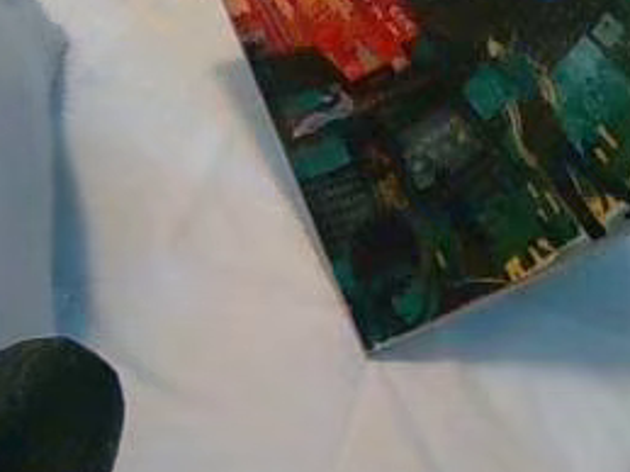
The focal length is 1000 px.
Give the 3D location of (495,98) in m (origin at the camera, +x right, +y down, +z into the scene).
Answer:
(0.059, -0.044, 0.325)

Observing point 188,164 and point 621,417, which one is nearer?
point 621,417

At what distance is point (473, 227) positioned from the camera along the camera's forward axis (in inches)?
13.19

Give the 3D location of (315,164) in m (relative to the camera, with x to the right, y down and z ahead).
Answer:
(0.000, -0.026, 0.376)

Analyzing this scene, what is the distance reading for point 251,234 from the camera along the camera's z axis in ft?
1.336

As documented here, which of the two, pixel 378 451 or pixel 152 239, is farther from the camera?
pixel 152 239

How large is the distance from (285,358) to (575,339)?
0.108 m

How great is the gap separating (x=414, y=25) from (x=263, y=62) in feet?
0.232

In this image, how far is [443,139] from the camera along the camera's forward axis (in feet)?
1.113

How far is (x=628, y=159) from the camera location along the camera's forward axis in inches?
11.71

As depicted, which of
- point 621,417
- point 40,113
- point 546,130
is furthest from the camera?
point 40,113

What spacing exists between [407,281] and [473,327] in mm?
36

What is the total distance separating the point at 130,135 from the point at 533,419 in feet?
0.734

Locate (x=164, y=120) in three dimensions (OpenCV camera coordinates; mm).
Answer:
(-69, -52, 463)

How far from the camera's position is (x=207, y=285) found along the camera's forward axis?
392 millimetres

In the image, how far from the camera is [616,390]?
14.03 inches

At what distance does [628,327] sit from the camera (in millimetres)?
366

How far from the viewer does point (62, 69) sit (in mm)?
504

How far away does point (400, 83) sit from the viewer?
0.348m

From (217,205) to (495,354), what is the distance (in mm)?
133

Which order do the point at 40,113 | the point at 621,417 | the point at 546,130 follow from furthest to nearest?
1. the point at 40,113
2. the point at 621,417
3. the point at 546,130

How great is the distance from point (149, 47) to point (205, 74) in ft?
0.131

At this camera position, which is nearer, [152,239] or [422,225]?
[422,225]
